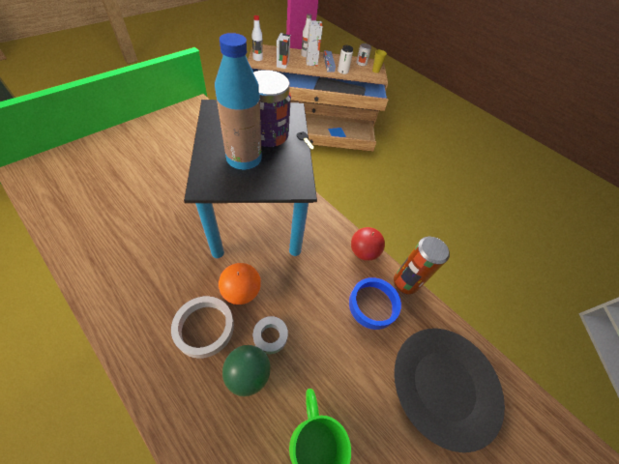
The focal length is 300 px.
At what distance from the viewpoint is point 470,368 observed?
52.6 cm

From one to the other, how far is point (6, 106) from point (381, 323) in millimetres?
844

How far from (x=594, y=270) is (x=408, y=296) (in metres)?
1.95

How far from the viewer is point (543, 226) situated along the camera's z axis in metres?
1.98

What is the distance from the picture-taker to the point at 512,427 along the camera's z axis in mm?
487

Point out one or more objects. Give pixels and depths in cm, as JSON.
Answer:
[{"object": "plate", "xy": [449, 390], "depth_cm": 50.5}, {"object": "mug", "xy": [319, 438], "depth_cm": 44.9}]

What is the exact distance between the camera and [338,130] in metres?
2.15

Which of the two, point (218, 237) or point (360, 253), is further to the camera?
point (360, 253)

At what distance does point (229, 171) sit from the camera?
1.553 feet

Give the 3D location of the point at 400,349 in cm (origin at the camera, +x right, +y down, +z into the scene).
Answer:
(15.7, 20.1, 52.2)

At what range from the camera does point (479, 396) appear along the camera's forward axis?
0.50 m

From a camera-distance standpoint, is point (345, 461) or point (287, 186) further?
point (287, 186)

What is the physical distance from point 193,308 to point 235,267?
0.10 m

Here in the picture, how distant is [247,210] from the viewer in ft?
2.21

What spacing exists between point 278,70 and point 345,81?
465 millimetres

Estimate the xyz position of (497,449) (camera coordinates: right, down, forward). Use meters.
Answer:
(0.289, 0.334, 0.469)

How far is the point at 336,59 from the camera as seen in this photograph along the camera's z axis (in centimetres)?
201.2

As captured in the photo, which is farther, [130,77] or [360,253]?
[130,77]
